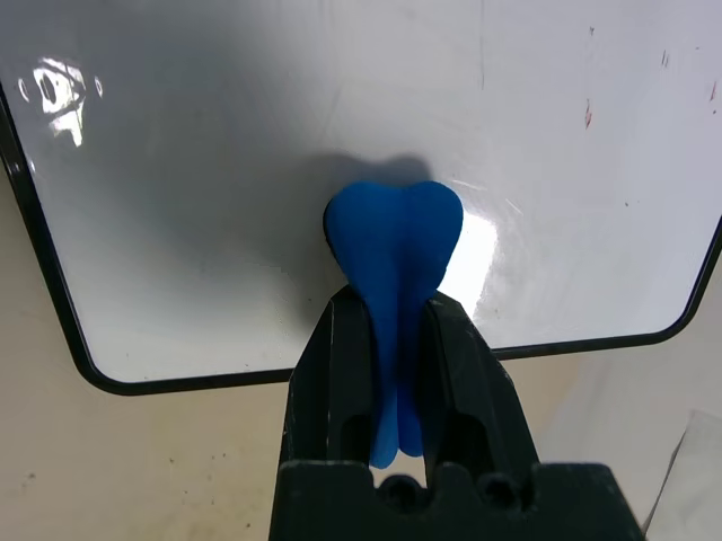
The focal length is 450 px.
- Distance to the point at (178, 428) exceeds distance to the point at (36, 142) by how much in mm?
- 48 millimeters.
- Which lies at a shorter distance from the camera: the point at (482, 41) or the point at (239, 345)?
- The point at (482, 41).
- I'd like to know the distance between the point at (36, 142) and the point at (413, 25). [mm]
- 93 millimeters.
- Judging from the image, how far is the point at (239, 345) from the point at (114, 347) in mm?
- 36 millimeters.
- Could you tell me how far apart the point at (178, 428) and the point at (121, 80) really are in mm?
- 110 millimeters.
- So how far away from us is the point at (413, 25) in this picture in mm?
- 105 millimeters.
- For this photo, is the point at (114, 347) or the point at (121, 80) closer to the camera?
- The point at (121, 80).
